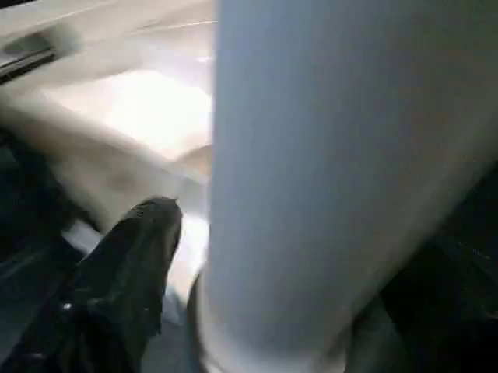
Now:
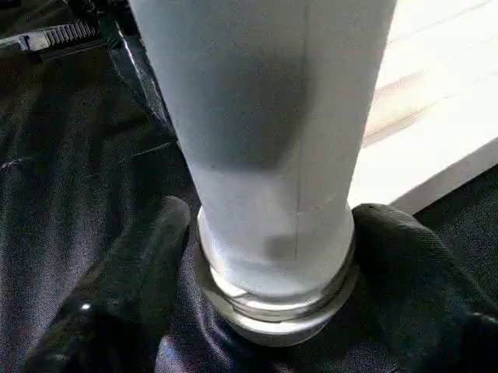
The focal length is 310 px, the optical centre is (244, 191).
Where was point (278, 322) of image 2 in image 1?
out of view
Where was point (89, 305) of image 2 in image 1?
on the gripper
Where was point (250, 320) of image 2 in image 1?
out of view
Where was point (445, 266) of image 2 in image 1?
on the gripper
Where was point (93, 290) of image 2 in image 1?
on the gripper
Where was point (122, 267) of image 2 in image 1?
on the gripper
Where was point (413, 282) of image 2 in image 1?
on the gripper
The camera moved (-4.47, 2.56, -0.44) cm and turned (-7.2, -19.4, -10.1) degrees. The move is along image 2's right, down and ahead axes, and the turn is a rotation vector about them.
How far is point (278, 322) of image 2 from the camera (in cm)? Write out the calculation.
Match in image 1: out of view, so can't triangulate
Depth: about 8.7 cm
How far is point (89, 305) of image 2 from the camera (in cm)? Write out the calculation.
Match in image 1: it moves with the camera, so can't triangulate
Depth: about 5.8 cm
